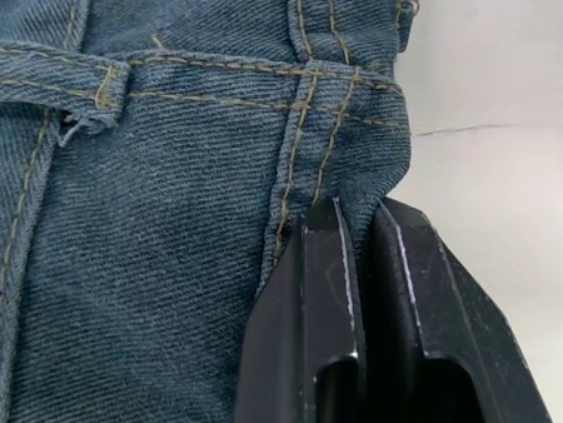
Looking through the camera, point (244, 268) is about 9.1 cm away.
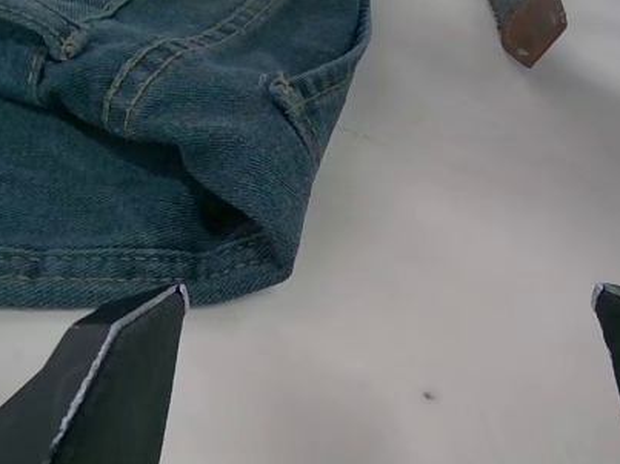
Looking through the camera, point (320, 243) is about 18.8 cm away.
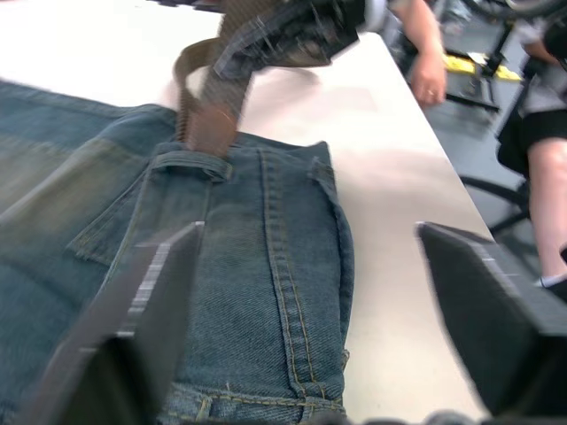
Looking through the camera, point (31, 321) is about 15.7 cm away.
